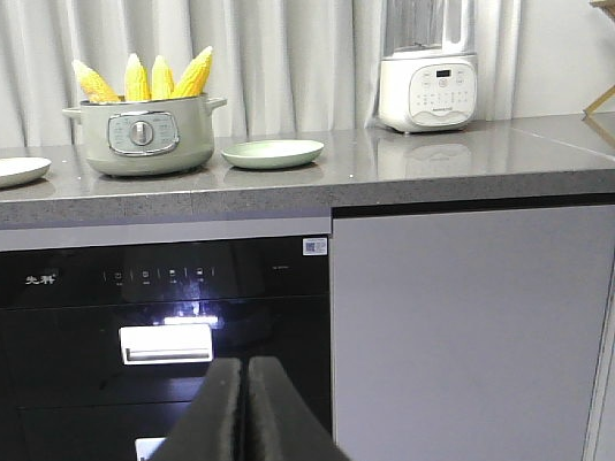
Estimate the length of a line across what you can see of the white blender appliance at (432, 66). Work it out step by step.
True size ≈ 20.7 cm
Opposite edges: (380, 66), (476, 66)
Apparent size = 476 − 380 = 96 px
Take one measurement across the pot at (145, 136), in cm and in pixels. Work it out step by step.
True size ≈ 12.4 cm
Opposite edges: (144, 101), (148, 173)
Apparent size = √((148 − 144)² + (173 − 101)²) = 72 px
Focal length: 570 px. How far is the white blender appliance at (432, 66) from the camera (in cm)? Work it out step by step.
Distance = focal length × true size ÷ apparent size = 570 × 20.7 ÷ 96 = 122.9 cm
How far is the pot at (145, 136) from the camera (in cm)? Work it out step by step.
Distance = focal length × true size ÷ apparent size = 570 × 12.4 ÷ 72 = 98.2 cm
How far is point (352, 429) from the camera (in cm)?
108.6
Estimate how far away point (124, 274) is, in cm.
99.1
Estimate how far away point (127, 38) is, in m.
1.432
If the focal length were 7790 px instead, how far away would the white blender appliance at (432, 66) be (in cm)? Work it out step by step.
Distance = focal length × true size ÷ apparent size = 7790 × 20.7 ÷ 96 = 1679.7 cm
